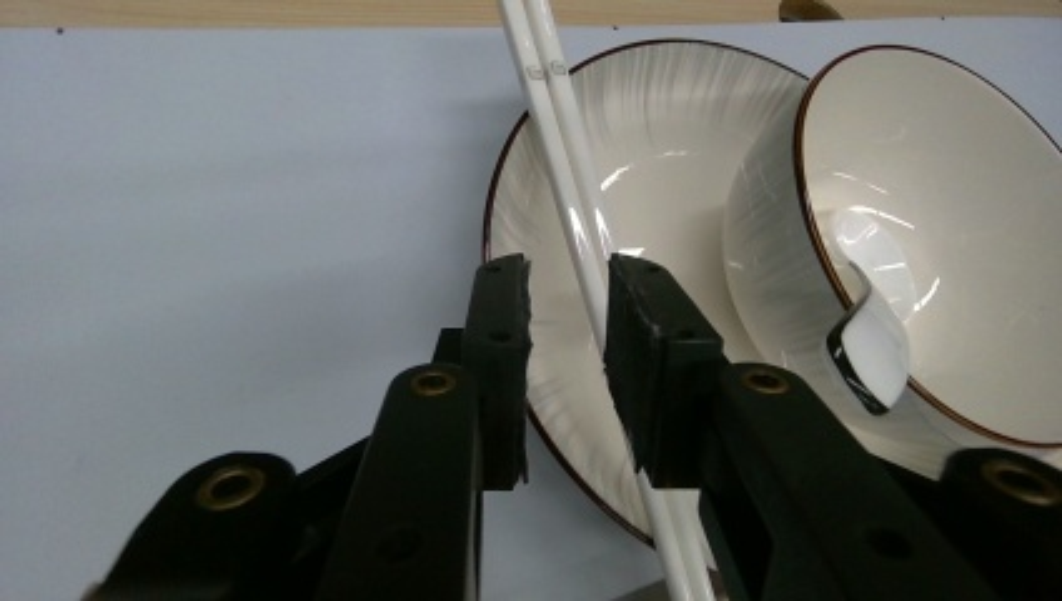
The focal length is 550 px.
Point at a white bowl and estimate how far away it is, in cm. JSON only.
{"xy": [905, 154], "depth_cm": 17.6}
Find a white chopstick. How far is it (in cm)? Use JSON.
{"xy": [577, 199], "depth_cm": 15.1}
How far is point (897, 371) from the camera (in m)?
0.102
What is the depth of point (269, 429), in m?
0.148
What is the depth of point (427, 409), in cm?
6.9
